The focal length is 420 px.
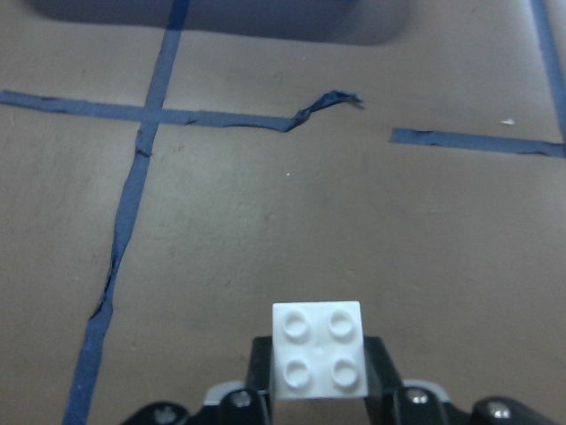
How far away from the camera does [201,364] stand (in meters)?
0.183

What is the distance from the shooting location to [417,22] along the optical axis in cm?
27.3

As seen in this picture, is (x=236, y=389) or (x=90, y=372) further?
(x=90, y=372)

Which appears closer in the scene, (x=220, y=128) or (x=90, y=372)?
(x=90, y=372)

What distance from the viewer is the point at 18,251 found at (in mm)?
201

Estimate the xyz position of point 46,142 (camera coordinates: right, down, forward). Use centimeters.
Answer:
(-12.8, -3.8, 22.6)

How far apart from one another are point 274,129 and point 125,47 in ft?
0.356

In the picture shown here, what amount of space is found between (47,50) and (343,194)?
19.8cm

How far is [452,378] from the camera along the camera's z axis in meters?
0.184

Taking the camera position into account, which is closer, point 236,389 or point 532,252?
point 236,389

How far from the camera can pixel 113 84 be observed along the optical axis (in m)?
0.243

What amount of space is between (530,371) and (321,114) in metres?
0.166

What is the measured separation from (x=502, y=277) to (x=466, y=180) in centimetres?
5.4

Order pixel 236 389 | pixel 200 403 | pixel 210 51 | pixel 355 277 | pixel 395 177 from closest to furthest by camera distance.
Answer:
pixel 236 389, pixel 200 403, pixel 355 277, pixel 395 177, pixel 210 51

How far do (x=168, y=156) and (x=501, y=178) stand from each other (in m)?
0.182

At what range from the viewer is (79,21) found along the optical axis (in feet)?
0.861

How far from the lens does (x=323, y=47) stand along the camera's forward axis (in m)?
0.260

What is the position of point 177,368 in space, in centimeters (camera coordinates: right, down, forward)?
(-4.6, 6.8, 18.2)

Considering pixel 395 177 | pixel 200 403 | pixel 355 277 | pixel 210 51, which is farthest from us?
pixel 210 51

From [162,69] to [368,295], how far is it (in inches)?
6.91

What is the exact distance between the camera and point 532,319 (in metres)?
0.196

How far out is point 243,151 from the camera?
0.748ft

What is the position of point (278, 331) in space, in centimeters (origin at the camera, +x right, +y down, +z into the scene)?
(-0.1, 4.2, 14.9)
